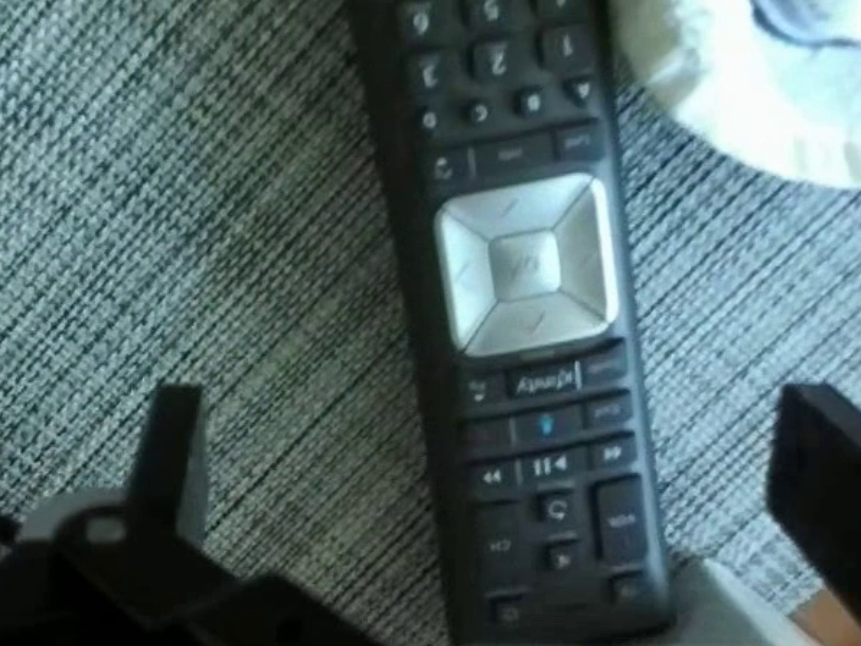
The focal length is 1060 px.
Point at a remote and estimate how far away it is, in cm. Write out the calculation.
Pixel: (403, 195)
Edges: (390, 220), (621, 188)
Apparent size = √((621 − 390)² + (220 − 188)²) = 233 px
Physical size ≈ 4.6 cm
Depth = focal length × physical size ÷ apparent size = 1060 × 4.6 ÷ 233 = 20.9 cm
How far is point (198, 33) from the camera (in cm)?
22.1
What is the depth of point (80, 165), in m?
0.227
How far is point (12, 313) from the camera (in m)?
0.235
